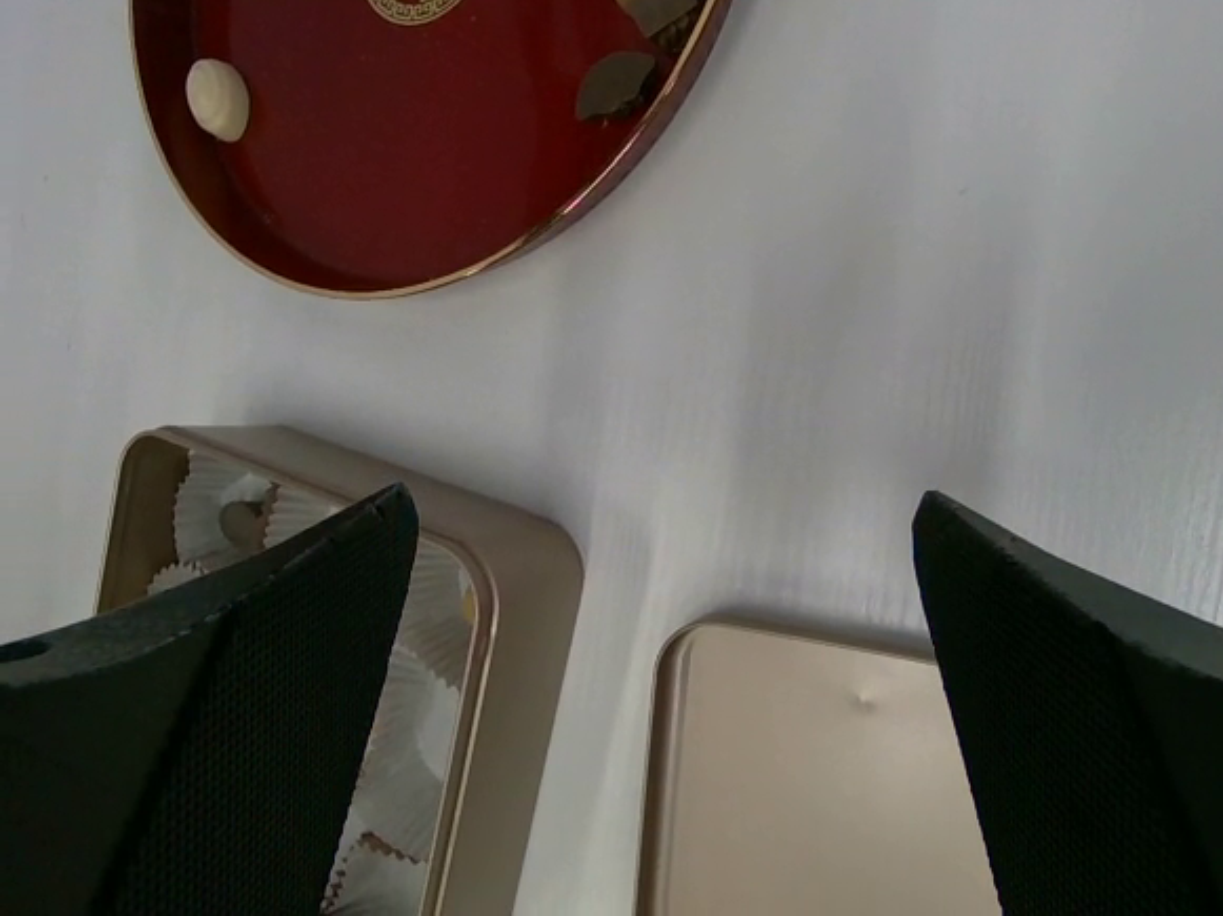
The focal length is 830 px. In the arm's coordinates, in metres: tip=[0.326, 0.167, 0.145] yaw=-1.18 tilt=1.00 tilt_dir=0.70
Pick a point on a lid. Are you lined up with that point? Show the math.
Lid: pixel (821, 792)
Spot straight below the gripper: (835, 486)
Error right in the picture ~ -0.004 m
Error up in the picture ~ -0.100 m
Picture right, in the arm's axes = (cos(yaw), sin(yaw)) = (cos(-1.18), sin(-1.18)) = (0.381, -0.925)
Picture up, in the arm's axes = (-sin(yaw), cos(yaw)) = (0.925, 0.381)
Move = error right * picture right + error up * picture up = -0.004 * (0.381, -0.925) + (-0.100) * (0.925, 0.381) = (-0.094, -0.034) m
New position = tip + move = (0.326, 0.167) + (-0.094, -0.034) = (0.232, 0.133) m
Length of the move = sqrt((-0.094)**2 + (-0.034)**2) = 0.100 m
Lined up (within 0.02 m)? 0.100 >= 0.02, so no
